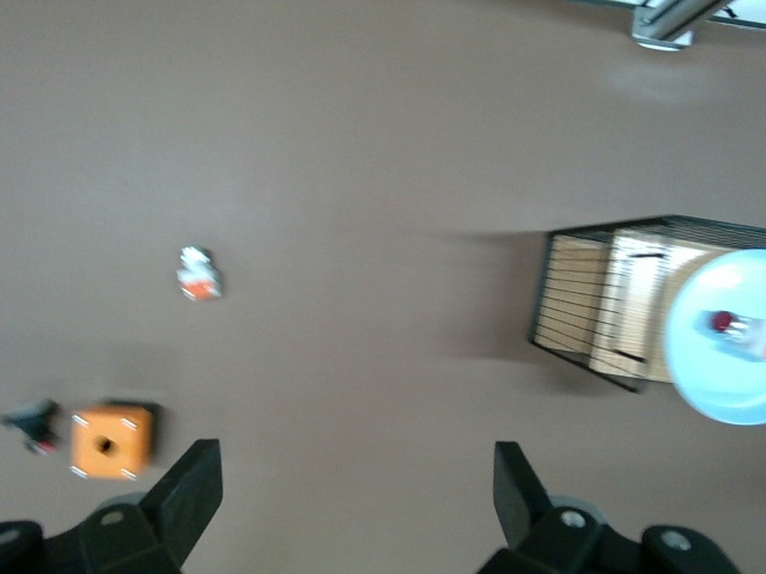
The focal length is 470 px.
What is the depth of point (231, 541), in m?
0.64
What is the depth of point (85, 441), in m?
0.56
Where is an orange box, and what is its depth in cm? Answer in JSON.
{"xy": [110, 433], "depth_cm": 56.1}
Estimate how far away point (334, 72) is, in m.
0.60
